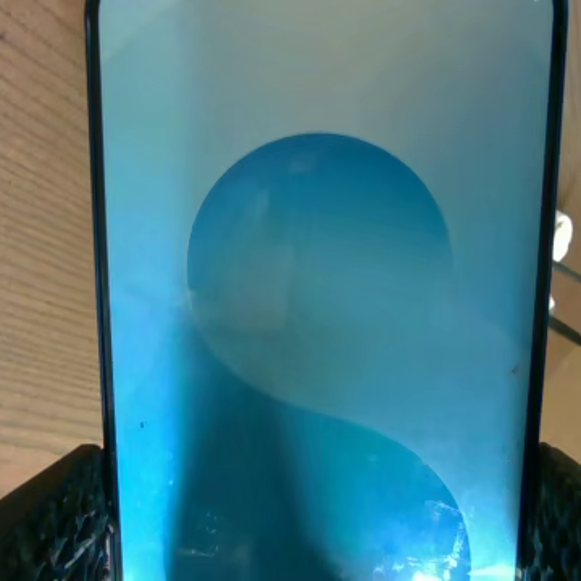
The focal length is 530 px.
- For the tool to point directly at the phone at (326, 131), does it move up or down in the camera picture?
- up
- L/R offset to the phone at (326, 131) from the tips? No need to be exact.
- right 1 millimeter
